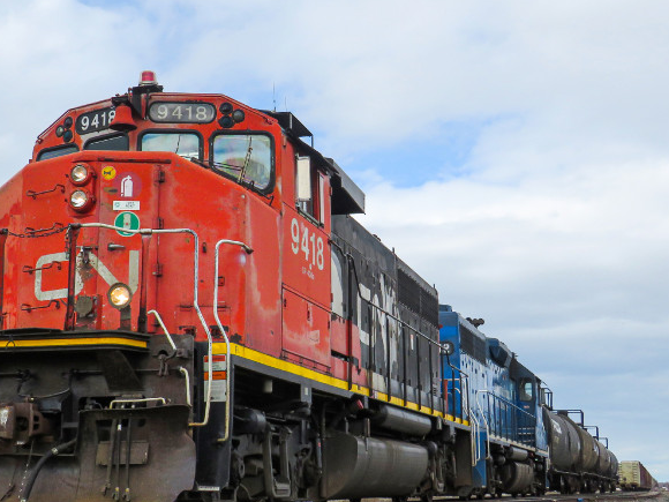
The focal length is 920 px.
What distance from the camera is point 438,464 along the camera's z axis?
1584 centimetres

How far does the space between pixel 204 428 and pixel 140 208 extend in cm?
208

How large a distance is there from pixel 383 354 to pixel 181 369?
5956 mm

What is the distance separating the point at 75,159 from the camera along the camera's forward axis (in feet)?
26.9

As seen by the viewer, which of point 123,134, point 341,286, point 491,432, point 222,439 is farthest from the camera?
point 491,432

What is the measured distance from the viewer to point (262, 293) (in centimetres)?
858

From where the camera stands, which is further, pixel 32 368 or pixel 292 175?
pixel 292 175

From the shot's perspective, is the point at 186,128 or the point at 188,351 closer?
the point at 188,351

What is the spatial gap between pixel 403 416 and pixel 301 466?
317 cm

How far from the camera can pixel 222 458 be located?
7.54 meters

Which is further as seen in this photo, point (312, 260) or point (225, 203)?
point (312, 260)

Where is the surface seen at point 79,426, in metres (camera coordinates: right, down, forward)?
(-2.06, 1.41, 7.27)

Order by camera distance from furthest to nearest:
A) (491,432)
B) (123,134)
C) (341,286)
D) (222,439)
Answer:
(491,432) > (341,286) > (123,134) > (222,439)

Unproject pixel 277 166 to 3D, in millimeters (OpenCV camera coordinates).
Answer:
(-571, -837, 9153)

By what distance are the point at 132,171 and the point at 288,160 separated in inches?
71.6

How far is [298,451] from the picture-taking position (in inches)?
389

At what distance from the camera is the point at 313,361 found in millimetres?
9942

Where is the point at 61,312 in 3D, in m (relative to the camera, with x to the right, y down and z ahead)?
(-2.35, 0.53, 7.80)

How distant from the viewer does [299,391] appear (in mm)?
9333

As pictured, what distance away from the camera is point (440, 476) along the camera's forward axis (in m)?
16.0

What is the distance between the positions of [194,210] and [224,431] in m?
2.09

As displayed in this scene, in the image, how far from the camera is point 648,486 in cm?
5864

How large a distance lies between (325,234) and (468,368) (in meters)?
8.91
